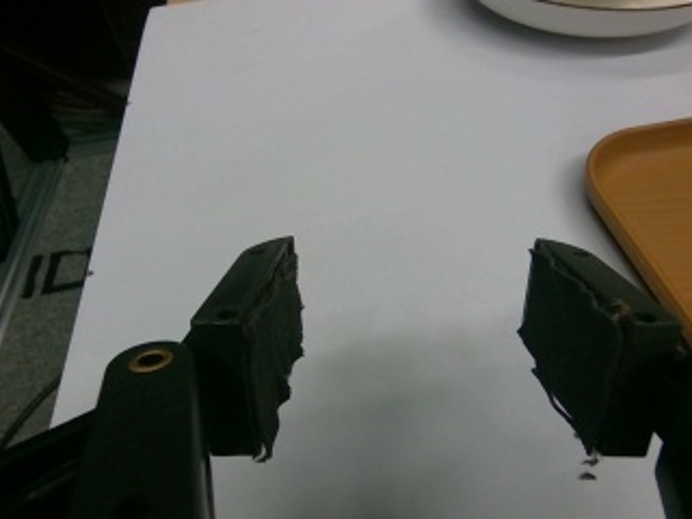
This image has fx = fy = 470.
Q: i need the depth for pixel (78, 241)
a. 111.8 cm b. 181.3 cm
A: a. 111.8 cm
Q: How much farther into the scene does pixel (269, 31) lie than pixel (234, 422)?
a. 8.7 cm b. 24.0 cm c. 14.4 cm
A: b. 24.0 cm
Q: between pixel (675, 392) and pixel (122, 228) which is further from camera
a. pixel (122, 228) b. pixel (675, 392)
A: a. pixel (122, 228)
Q: Not the pixel distance, the real one: how far is pixel (675, 392) from pixel (234, 422)?
a. 12.5 cm b. 6.9 cm c. 22.7 cm
A: b. 6.9 cm
Q: Which has the lower depth value, pixel (636, 392) or pixel (364, 150)?
a. pixel (364, 150) b. pixel (636, 392)
A: b. pixel (636, 392)
Q: Estimate the real-world distance between pixel (122, 228) and pixel (78, 241).
a. 104.1 cm b. 154.7 cm
A: a. 104.1 cm
